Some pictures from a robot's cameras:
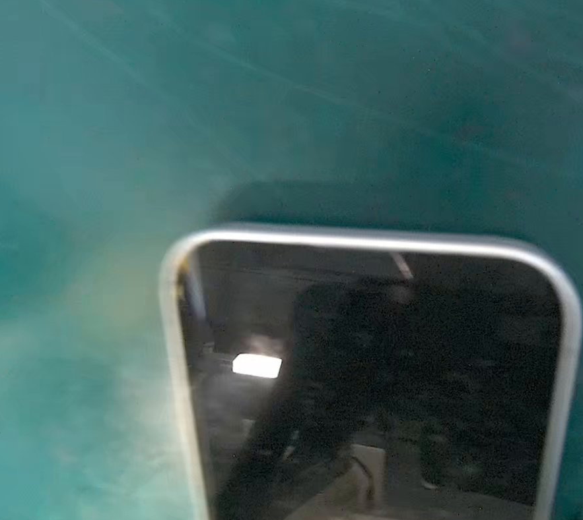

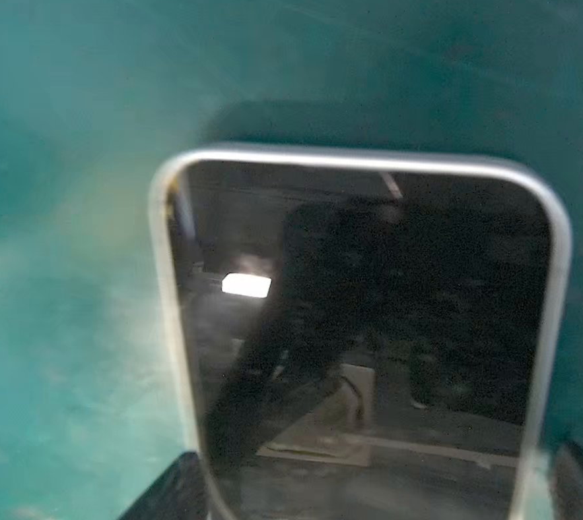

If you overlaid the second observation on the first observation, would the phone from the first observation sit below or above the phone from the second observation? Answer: Below
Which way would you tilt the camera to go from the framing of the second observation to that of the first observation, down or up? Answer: Up
